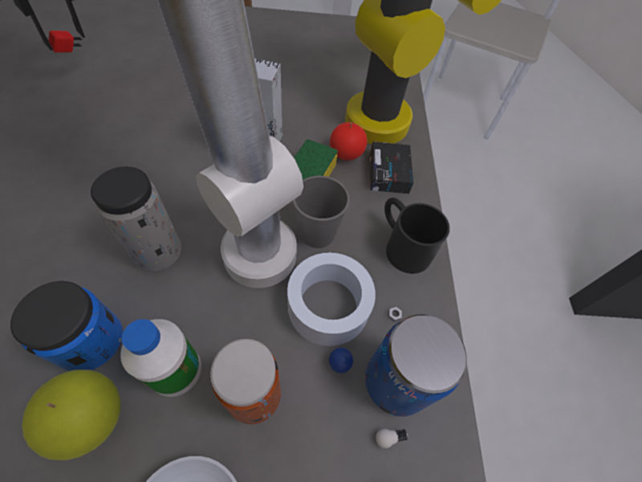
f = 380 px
**Question:** I'd like to know which is nearer the camera: the cup @ (320, 205) or the jar @ (416, 365).
**Answer:** the jar

**Question:** What is the distance between the camera and the mug @ (418, 228)?
**Answer:** ~0.560 m

**Question:** depth check: the point at (143, 86) vs the ball @ (340, 360), which is farther
**Answer:** the point at (143, 86)

**Question:** What's the depth to the point at (167, 359)?
**Answer:** ~0.365 m

**Question:** camera-to-point at (345, 142) minus camera-to-point at (12, 298)?
**Answer:** ~0.124 m

**Question:** If I'm looking through this camera, how far away is the point at (371, 104)?
**Answer:** ~0.643 m

